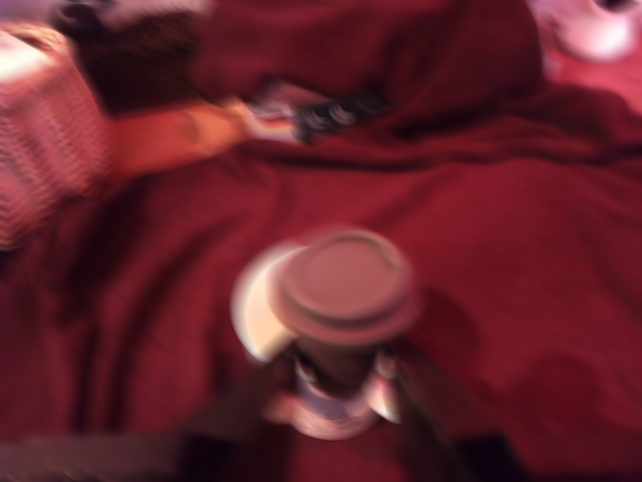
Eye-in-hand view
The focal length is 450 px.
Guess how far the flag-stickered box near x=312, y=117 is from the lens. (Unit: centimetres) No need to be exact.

~42 cm

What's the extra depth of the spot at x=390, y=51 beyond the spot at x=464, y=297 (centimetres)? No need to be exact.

~7 cm

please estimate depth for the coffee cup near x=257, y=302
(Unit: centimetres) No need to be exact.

~23 cm

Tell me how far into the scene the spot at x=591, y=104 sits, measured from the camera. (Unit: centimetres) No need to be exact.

~40 cm

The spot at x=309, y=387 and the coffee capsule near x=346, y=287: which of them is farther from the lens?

the spot at x=309, y=387

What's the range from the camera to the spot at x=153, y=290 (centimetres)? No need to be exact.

~32 cm

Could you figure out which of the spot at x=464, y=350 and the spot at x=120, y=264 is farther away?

the spot at x=120, y=264

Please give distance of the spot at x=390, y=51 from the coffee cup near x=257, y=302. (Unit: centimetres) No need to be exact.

~26 cm

